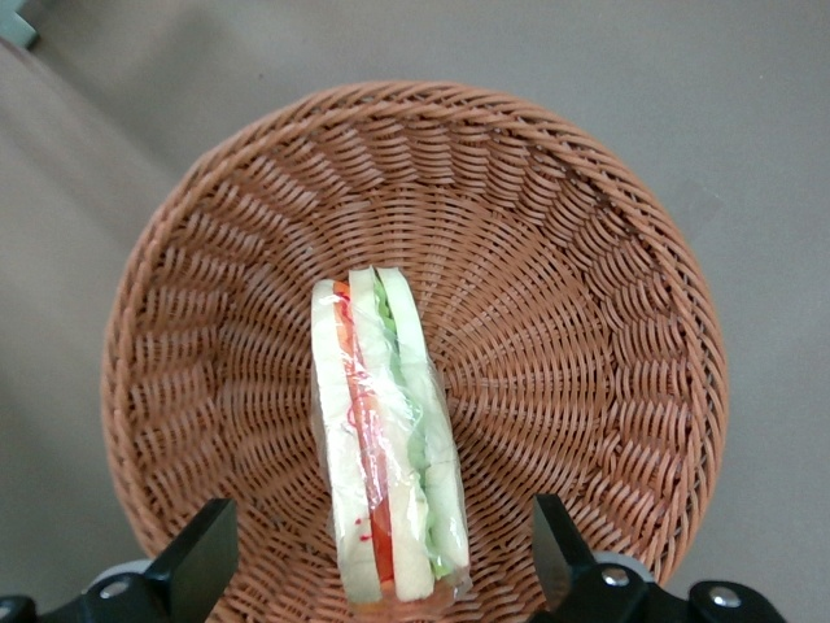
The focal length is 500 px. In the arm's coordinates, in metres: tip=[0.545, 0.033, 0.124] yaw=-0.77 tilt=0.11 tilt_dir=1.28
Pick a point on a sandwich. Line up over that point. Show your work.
Sandwich: at (391, 453)
Spot straight below the gripper: (391, 450)
Error right in the picture ≈ -0.001 m
Error up in the picture ≈ -0.002 m
Picture right, in the arm's axes = (cos(yaw), sin(yaw)) = (cos(-0.77), sin(-0.77)) = (0.718, -0.696)
Picture up, in the arm's axes = (-sin(yaw), cos(yaw)) = (0.696, 0.718)
Move = error right × picture right + error up × picture up = -0.001 × (0.718, -0.696) + (-0.002) × (0.696, 0.718) = (-0.002, -0.001) m
New position = tip + move = (0.545, 0.033) + (-0.002, -0.001) = (0.543, 0.032) m
Distance to move = √((-0.002)² + (-0.001)²) = 0.002 m
Already lined up (within 0.02 m)? 0.002 < 0.02, so yes
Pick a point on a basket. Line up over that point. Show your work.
Basket: at (572, 330)
Spot straight below the gripper: (391, 450)
Error right in the picture ≈ 0.090 m
Error up in the picture ≈ 0.038 m
Picture right, in the arm's axes = (cos(yaw), sin(yaw)) = (cos(-0.77), sin(-0.77)) = (0.718, -0.696)
Picture up, in the arm's axes = (-sin(yaw), cos(yaw)) = (0.696, 0.718)
Move = error right × picture right + error up × picture up = 0.090 × (0.718, -0.696) + 0.038 × (0.696, 0.718) = (0.091, -0.035) m
New position = tip + move = (0.545, 0.033) + (0.091, -0.035) = (0.636, -0.002) m
Distance to move = √(0.091² + (-0.035)²) = 0.097 m
Already lined up (within 0.02 m)? 0.097 ≥ 0.02, so no
